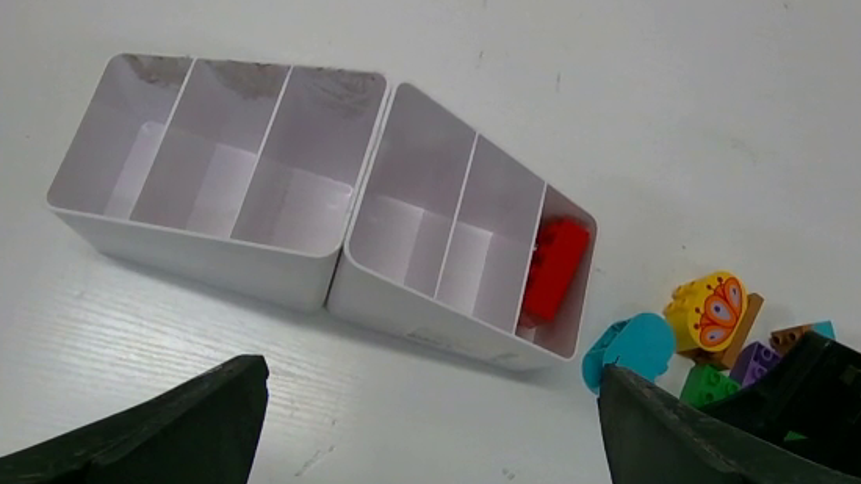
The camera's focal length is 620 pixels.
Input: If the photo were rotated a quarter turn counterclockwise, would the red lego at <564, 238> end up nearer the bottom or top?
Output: top
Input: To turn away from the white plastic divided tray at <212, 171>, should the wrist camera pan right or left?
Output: right
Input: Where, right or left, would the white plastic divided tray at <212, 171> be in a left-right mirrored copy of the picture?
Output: right
